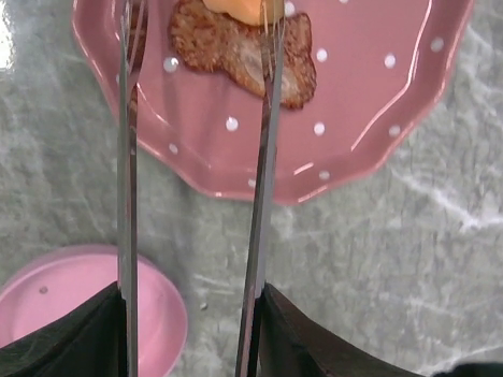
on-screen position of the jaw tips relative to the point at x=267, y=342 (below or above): above
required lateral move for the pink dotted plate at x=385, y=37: right
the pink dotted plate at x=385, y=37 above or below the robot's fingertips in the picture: above
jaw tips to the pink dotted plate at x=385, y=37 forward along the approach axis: 14.6 centimeters
